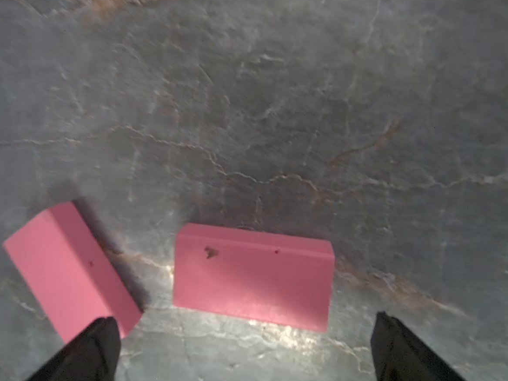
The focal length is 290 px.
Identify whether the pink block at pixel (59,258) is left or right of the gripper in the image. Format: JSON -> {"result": "left"}
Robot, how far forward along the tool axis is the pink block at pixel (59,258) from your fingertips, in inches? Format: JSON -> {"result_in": 1.2}
